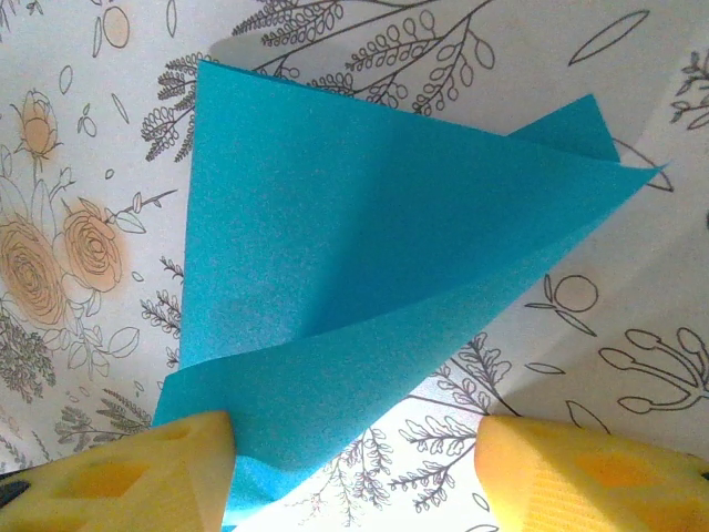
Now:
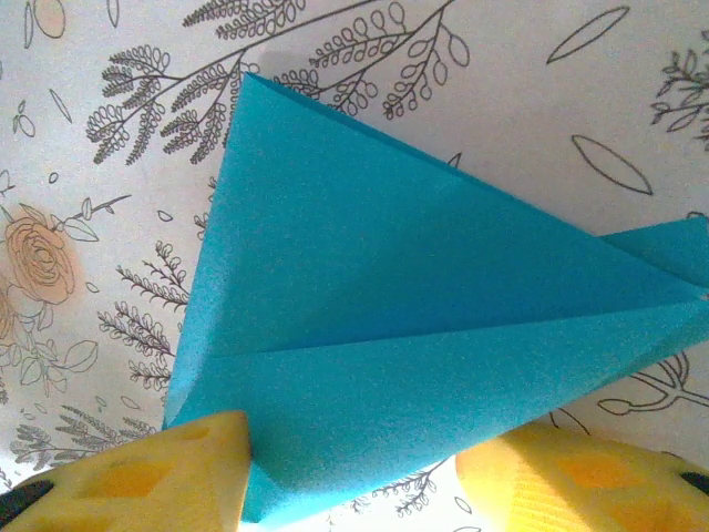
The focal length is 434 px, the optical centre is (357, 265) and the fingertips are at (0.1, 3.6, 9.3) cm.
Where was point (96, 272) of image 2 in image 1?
[142, 262]
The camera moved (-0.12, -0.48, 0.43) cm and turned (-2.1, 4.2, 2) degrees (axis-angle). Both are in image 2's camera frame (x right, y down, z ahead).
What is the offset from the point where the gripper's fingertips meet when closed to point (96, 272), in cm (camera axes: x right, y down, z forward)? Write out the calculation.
Same point in image 1: (142, 262)
Lens distortion: small
Corrected for the turn = (142, 262) rotated by (2.1, -4.2, -2) degrees = (100, 254)
Parallax in y = 254 - 272 = -18 px
Pixels from centre = 254 - 265 = -11 px
Depth = (focal length · move down - pixels from centre · move ahead) / parallax = (434 · (-0.48) - (-11) · 0.43) / (-18) = (-208.32 - (-4.73)) / (-18) = -203.59 / (-18) = 11.3 cm
Right of the camera = (x - centre x) · depth / focal length = (96 - 357) · 11.3 / 434 = -6.8 cm
Down from the camera = (y - centre y) · depth / focal length = (272 - 265) · 11.3 / 434 = 0.2 cm
From the fingertips = (right, down, depth) - fingertips = (-6.8, 0.2, 11.3) - (0.1, 3.6, 9.3) = (-6.9, -3.4, 2.0) cm
Is that point where the fingertips would close? no
